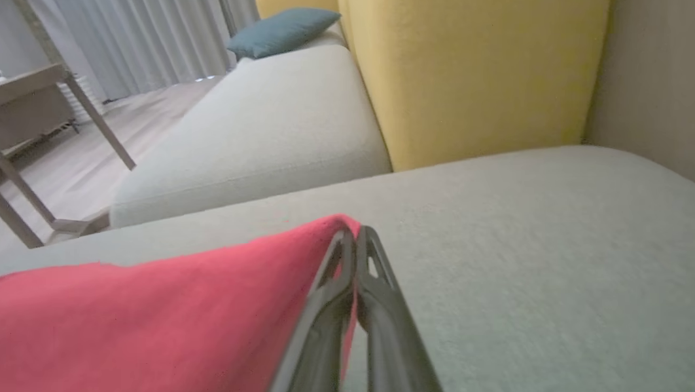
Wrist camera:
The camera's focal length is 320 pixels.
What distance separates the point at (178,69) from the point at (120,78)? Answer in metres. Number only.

0.66

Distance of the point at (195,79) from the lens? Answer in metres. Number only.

3.62

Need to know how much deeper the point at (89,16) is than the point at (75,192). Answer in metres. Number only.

1.60

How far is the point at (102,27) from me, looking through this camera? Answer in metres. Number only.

3.30

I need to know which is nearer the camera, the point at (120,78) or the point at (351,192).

point at (351,192)

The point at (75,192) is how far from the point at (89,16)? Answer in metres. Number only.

2.68

